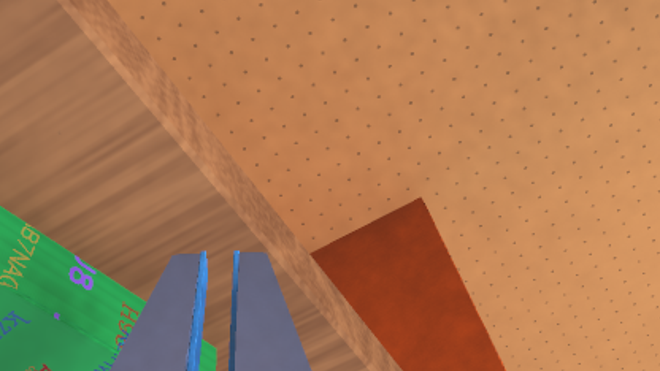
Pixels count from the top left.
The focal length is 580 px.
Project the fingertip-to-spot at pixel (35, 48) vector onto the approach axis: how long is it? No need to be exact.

Estimated 6 cm.

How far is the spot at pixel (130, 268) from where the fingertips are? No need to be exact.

Approximately 9 cm.

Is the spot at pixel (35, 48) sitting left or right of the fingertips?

Should be left.

